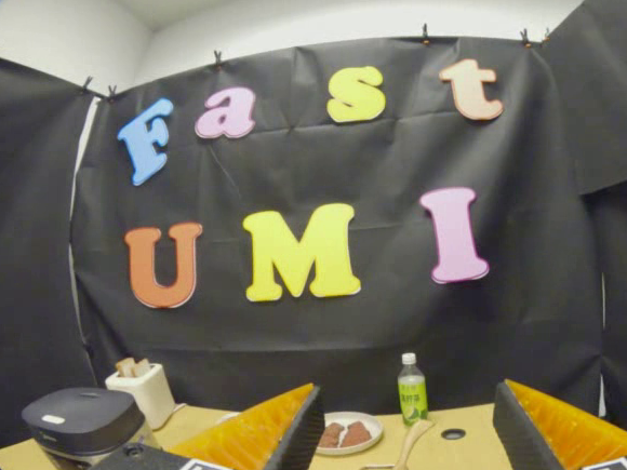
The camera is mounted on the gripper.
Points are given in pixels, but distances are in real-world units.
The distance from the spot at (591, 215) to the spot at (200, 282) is 1.278 m.
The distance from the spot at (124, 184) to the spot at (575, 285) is 1.621 m.
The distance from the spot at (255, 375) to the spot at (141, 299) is 0.498 m.
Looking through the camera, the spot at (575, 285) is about 0.823 m away.
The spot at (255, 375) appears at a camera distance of 1.011 m.
